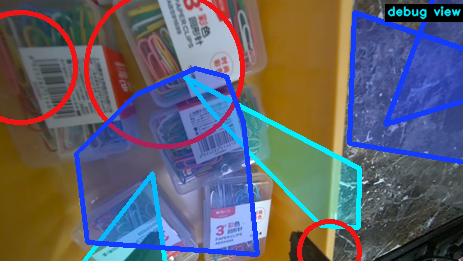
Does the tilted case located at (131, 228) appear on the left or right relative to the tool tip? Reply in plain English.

With the gripper as reference, the tilted case located at (131, 228) sits to the left.

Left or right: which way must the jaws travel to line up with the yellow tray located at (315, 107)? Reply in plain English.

Relative to my fingers, the yellow tray located at (315, 107) is on my right.

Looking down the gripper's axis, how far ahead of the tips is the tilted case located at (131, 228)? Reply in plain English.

Measured along the approach axis, the fingertips are short of the tilted case located at (131, 228) by 1 centimeter.

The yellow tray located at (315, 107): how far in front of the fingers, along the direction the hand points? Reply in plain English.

The yellow tray located at (315, 107) lies ahead of the gripper tips, along the gripper axis, by 2 centimeters.

